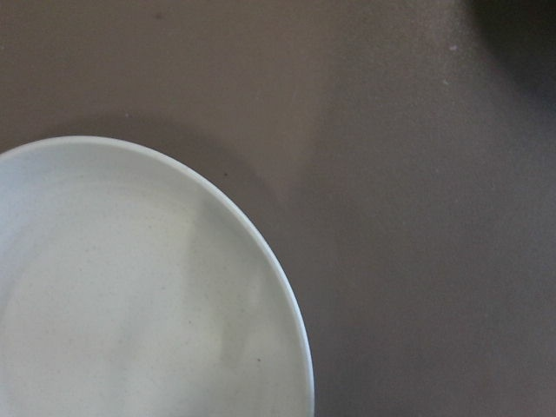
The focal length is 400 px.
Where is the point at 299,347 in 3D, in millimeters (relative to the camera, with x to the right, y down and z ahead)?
(8, 57, 164)

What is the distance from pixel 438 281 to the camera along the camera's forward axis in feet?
0.564

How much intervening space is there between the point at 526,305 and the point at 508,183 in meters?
0.051

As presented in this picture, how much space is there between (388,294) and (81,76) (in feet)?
0.589

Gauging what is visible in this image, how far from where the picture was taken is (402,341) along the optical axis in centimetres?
17.5

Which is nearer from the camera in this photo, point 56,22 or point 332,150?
point 332,150

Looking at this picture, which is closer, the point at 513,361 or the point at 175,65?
the point at 513,361

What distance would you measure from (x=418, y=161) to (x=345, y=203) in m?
0.036

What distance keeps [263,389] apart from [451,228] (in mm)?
109

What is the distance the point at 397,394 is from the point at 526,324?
6.2cm

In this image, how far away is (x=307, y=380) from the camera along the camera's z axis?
162 millimetres

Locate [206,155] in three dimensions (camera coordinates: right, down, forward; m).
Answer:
(-0.034, -0.024, 0.188)

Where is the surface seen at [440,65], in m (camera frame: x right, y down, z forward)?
(0.068, -0.060, 0.169)

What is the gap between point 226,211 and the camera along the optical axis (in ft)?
0.559

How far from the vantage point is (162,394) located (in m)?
0.192

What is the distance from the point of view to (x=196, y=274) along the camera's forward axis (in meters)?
0.188

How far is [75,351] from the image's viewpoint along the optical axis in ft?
0.657

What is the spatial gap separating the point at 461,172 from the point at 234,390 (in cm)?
14.0

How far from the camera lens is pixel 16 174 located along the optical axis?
186mm

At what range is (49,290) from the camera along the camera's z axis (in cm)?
20.2
